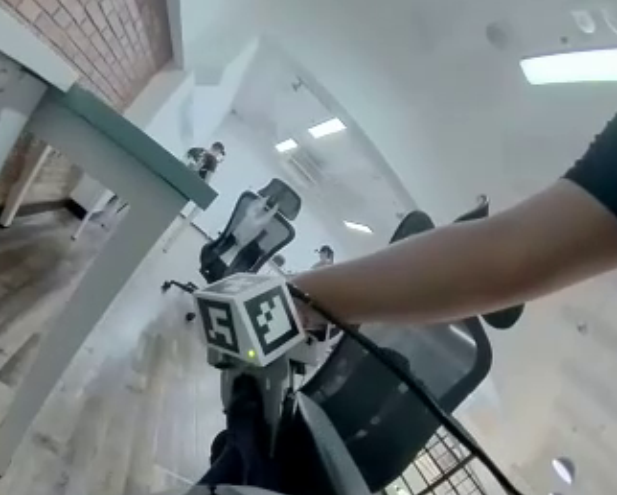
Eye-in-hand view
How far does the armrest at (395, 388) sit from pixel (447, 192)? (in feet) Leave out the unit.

9.8

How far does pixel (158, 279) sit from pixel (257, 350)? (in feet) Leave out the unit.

7.5

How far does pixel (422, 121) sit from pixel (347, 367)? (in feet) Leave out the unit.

9.8

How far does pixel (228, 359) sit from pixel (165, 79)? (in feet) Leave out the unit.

8.0

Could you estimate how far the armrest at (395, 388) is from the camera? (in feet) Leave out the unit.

1.9

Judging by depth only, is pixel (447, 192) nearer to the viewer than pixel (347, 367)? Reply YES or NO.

NO

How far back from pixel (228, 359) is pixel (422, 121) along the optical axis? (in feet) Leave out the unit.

8.7

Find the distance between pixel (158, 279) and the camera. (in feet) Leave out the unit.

7.2

